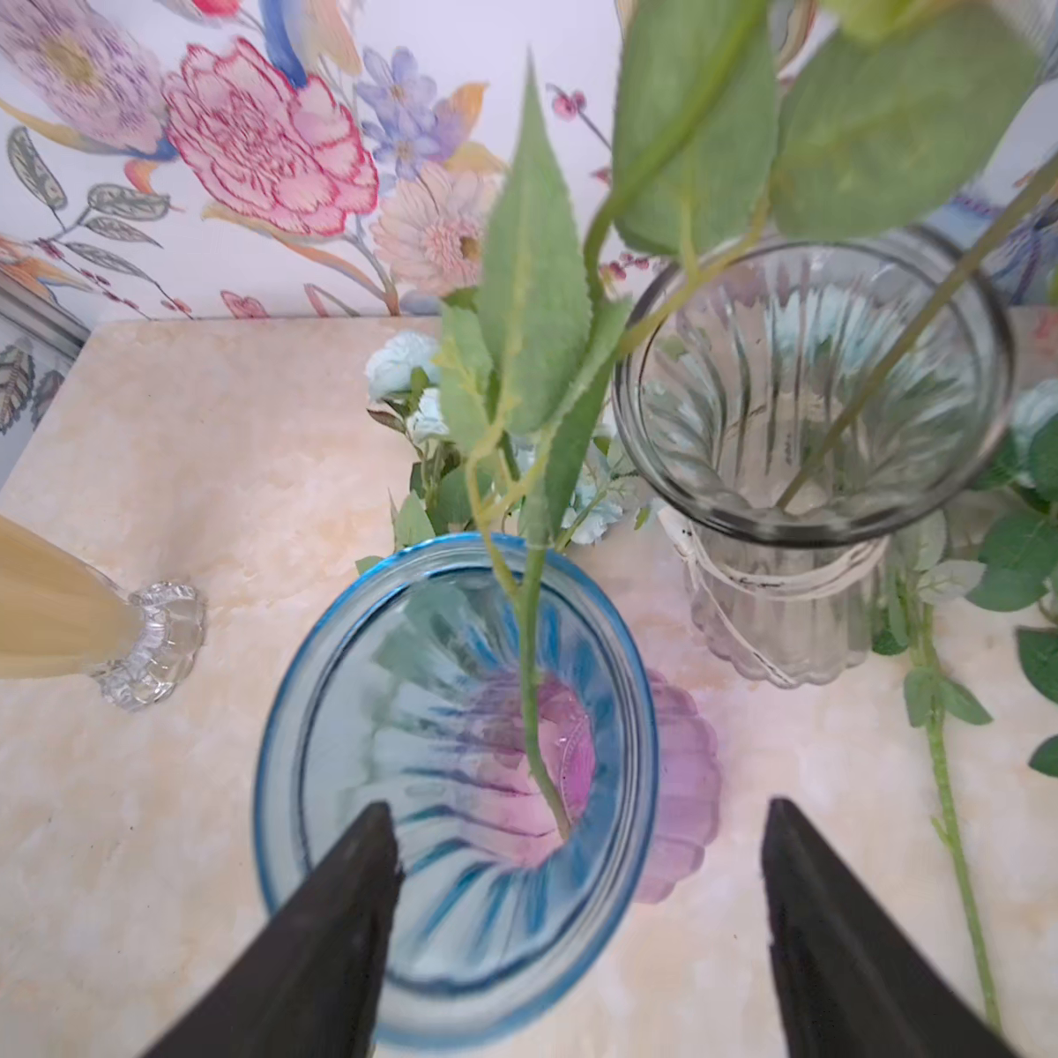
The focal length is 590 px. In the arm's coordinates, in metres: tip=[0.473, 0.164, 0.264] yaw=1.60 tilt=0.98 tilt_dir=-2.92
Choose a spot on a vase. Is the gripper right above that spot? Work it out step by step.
Vase: pixel (394, 721)
Spot straight below the gripper: (627, 845)
Error right in the image ≈ -0.064 m
Error up in the image ≈ 0.028 m
Image right, in the arm's axes = (cos(yaw), sin(yaw)) = (cos(1.60), sin(1.60)) = (-0.029, 1.000)
Image up, in the arm's axes = (-sin(yaw), cos(yaw)) = (-1.000, -0.029)
Move = error right × image right + error up × image up = -0.064 × (-0.029, 1.000) + 0.028 × (-1.000, -0.029) = (-0.026, -0.065) m
Goal = tip + move = (0.473, 0.164) + (-0.026, -0.065) = (0.447, 0.099) m
Length of the move = √((-0.026)² + (-0.065)²) = 0.070 m
Lined up (within 0.02 m)? 0.070 ≥ 0.02, so no
